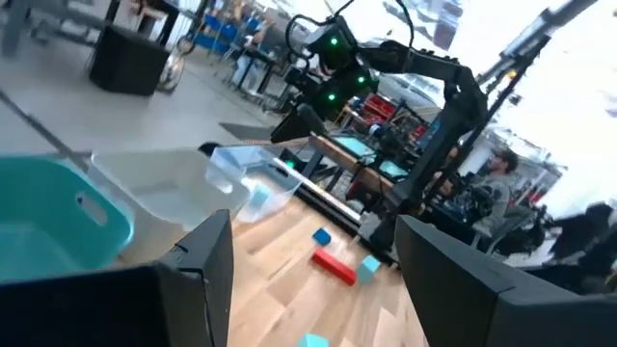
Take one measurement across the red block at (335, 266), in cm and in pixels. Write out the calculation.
True size ≈ 8.9 cm
Opposite edges: (314, 252), (355, 280)
Size in the image = √((355 − 314)² + (280 − 252)²) = 50 px
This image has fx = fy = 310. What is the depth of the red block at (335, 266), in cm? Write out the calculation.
Depth = focal length × true size / size in the image = 310 × 8.9 / 50 = 55.2 cm
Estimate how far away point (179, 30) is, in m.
3.96
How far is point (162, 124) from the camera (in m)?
3.00
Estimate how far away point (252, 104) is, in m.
4.89
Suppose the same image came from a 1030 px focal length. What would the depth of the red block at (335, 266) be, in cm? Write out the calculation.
Depth = focal length × true size / size in the image = 1030 × 8.9 / 50 = 183.3 cm
